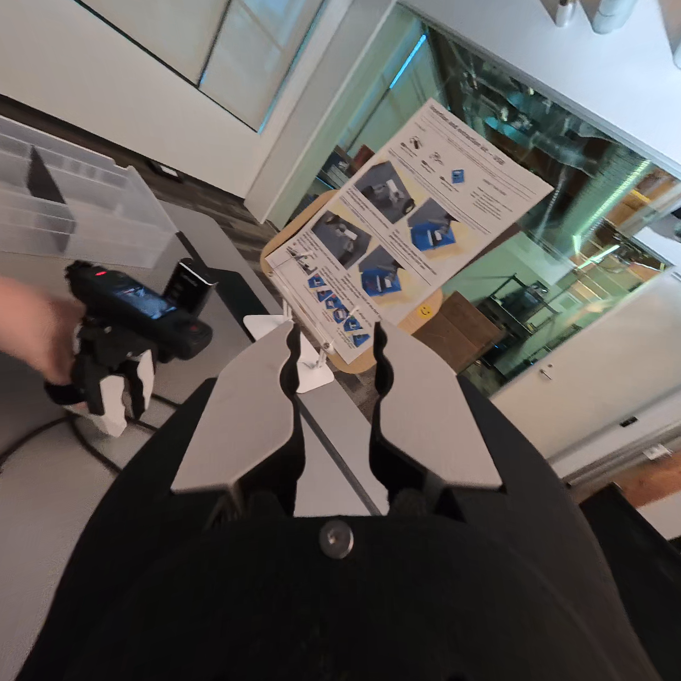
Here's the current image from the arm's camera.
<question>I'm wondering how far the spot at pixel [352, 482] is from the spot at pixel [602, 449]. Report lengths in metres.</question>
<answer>4.04 m</answer>
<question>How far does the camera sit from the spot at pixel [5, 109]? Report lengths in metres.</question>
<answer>1.83 m</answer>
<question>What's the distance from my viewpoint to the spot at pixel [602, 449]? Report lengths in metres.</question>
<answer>3.17 m</answer>
